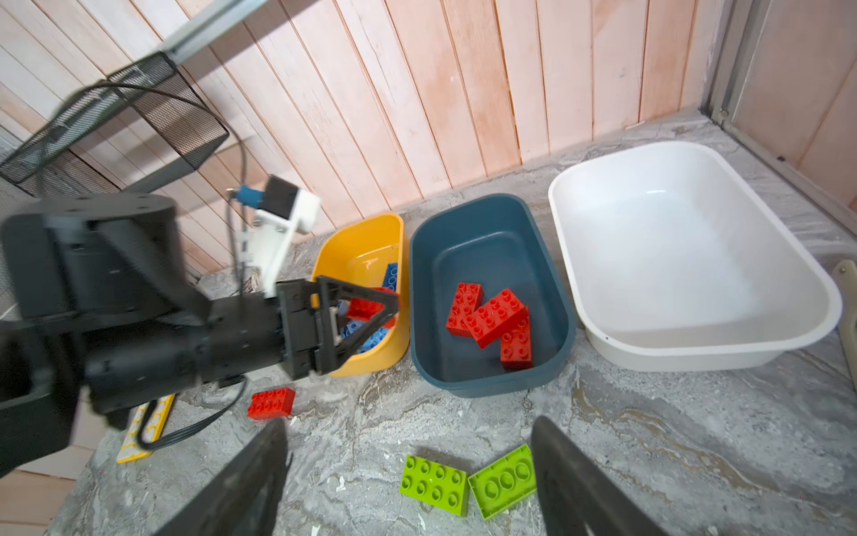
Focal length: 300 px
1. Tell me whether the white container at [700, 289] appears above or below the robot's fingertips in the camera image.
Above
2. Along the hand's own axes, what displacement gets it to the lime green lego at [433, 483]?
Right 2.7 centimetres, down 21.5 centimetres, forward 10.3 centimetres
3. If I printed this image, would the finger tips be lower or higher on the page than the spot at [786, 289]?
Lower
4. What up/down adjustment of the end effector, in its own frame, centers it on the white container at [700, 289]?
Down 7.0 centimetres
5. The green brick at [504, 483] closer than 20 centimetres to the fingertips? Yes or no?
No
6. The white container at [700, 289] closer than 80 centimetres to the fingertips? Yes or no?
Yes
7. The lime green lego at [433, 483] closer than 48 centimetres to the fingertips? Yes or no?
Yes
